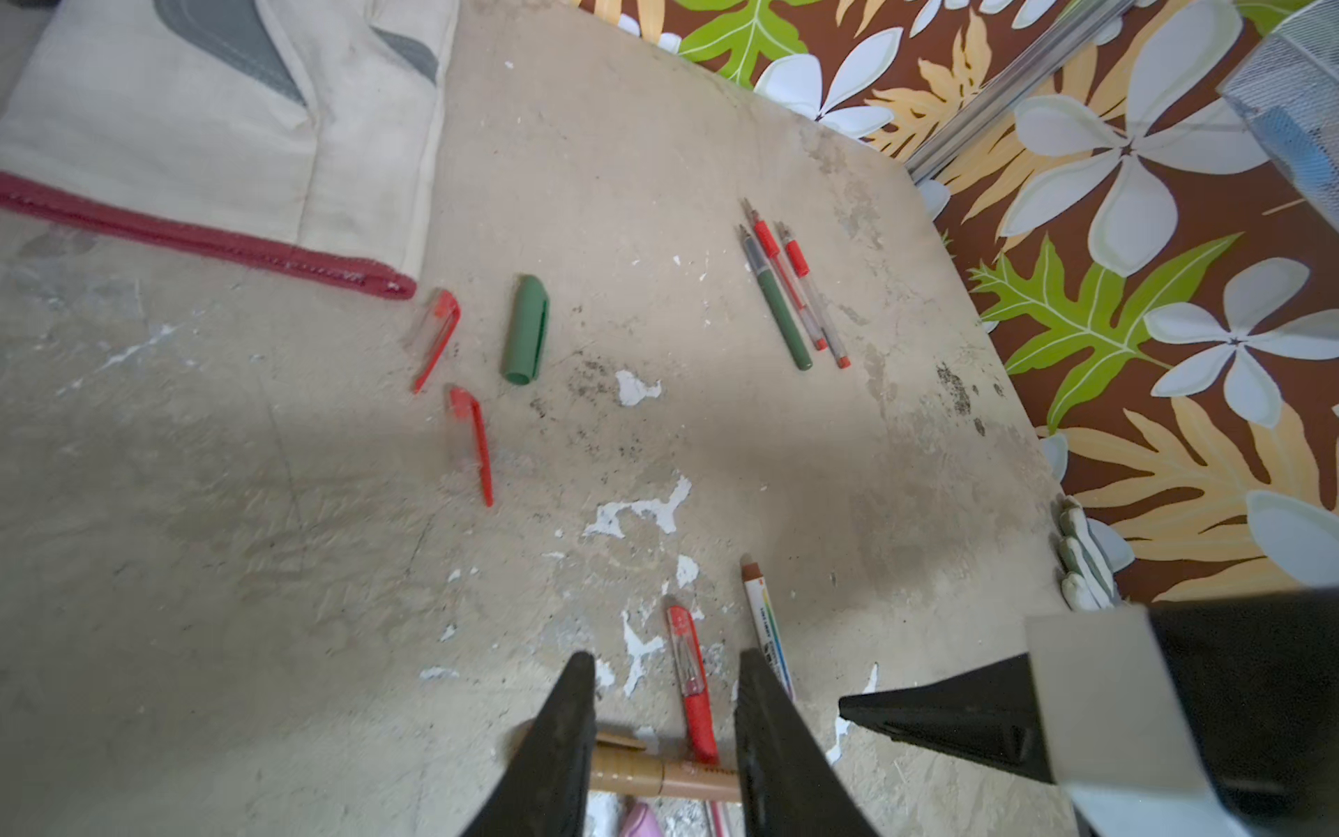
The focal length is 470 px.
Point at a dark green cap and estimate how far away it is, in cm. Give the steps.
Location: (526, 330)
Edge pixels: (516, 385), (536, 277)
Apparent span = √((536 - 516)² + (385 - 277)²) = 110 px
Actual span ≈ 5.8 cm
Depth = focal length · actual span / apparent span = 470 · 5.8 / 110 = 24.8 cm
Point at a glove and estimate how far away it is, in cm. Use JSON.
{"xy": [217, 145], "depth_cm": 19.1}
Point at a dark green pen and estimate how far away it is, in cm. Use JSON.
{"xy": [783, 319], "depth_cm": 36.2}
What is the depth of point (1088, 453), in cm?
57.9
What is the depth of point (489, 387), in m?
0.224
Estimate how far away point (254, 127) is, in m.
0.201
